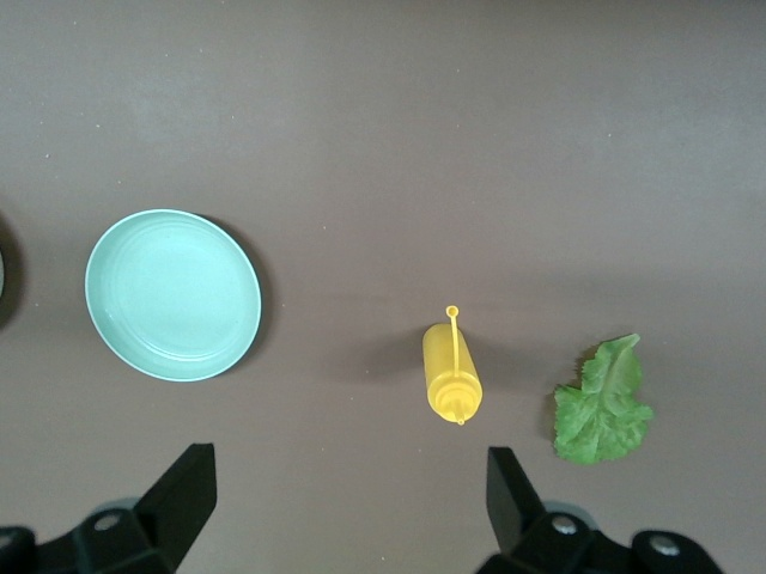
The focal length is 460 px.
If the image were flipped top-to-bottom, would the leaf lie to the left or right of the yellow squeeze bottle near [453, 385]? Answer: right
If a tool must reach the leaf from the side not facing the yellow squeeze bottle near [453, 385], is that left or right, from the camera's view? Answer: right
